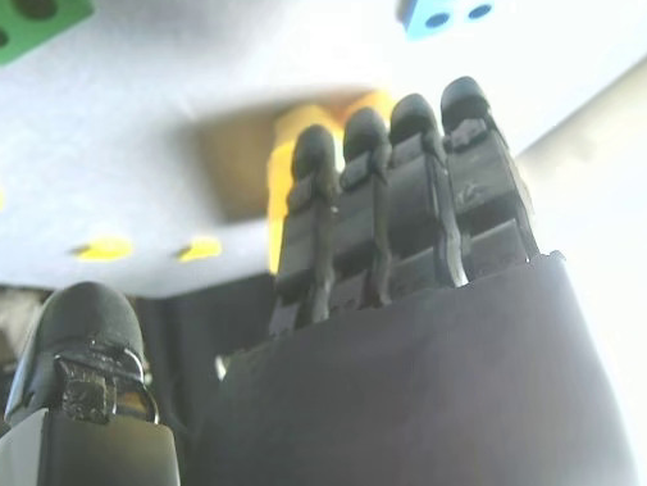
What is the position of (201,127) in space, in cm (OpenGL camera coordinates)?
(-6.6, 6.3, -23.2)

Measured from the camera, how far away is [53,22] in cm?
13.0

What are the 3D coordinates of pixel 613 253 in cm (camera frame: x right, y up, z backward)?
(30.9, -1.1, -43.9)

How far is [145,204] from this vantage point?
0.312m

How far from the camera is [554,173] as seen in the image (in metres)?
0.465

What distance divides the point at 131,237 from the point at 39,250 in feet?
0.222

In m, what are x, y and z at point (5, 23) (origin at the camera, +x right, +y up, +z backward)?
(-0.093, 0.064, -0.126)

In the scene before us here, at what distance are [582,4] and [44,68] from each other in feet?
0.836

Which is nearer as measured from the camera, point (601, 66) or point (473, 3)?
point (473, 3)

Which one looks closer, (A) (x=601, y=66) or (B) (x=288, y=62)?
(B) (x=288, y=62)

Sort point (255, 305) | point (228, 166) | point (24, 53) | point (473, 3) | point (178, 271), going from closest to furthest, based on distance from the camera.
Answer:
point (24, 53) → point (473, 3) → point (228, 166) → point (178, 271) → point (255, 305)

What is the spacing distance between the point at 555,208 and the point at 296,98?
391 mm

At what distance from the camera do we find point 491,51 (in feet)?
0.790

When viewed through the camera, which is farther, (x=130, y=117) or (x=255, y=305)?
(x=255, y=305)

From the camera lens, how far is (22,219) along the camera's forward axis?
277 mm

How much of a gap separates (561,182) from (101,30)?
463 mm

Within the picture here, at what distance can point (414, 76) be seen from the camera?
0.244 metres

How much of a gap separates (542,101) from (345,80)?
209mm

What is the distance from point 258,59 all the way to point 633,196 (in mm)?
376

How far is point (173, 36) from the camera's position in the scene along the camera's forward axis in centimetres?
16.2

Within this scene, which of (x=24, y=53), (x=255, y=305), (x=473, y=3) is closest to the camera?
(x=24, y=53)

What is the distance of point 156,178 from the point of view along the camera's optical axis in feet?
0.905

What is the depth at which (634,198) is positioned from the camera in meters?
0.384
